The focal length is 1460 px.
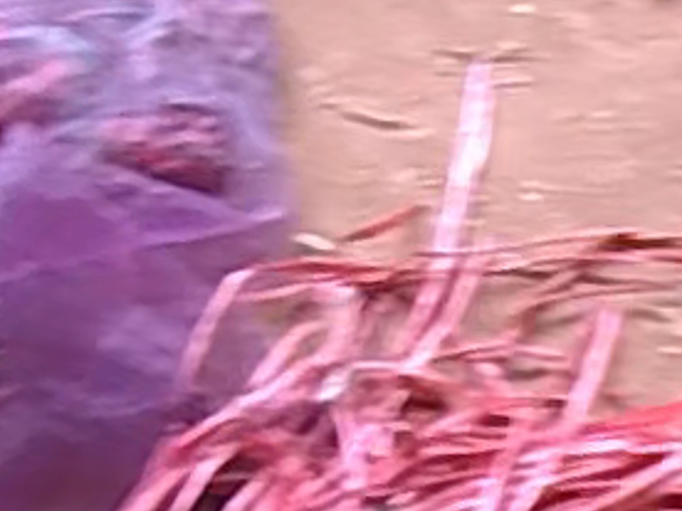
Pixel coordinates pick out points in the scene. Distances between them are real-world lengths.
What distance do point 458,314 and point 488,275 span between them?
0.048 metres

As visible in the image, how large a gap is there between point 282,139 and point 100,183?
0.684 ft

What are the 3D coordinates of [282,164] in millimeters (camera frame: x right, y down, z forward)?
(-48, -75, 1197)

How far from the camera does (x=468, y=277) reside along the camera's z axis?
111.3cm

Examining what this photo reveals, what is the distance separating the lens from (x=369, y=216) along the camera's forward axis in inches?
45.94

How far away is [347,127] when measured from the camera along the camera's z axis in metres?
1.237

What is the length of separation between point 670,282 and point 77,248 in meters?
0.448

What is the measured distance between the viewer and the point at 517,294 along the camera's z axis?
3.616ft

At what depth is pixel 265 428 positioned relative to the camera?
0.955 metres

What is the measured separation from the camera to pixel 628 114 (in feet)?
4.073

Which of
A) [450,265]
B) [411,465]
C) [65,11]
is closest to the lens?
[411,465]

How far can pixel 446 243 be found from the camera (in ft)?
3.744

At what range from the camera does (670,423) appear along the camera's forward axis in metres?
1.008

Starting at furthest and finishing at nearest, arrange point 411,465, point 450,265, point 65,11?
point 65,11, point 450,265, point 411,465

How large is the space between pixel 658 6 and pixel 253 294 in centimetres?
52.9

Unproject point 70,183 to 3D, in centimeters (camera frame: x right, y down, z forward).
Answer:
(-19.3, -5.1, 103.5)

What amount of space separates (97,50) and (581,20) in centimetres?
44.1

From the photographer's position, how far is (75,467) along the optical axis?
0.972 meters

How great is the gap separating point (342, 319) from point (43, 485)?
0.814ft

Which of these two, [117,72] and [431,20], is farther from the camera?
[431,20]

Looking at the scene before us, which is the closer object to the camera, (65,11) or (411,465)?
(411,465)

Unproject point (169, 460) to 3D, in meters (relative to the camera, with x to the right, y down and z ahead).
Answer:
(-0.108, 0.129, 0.914)
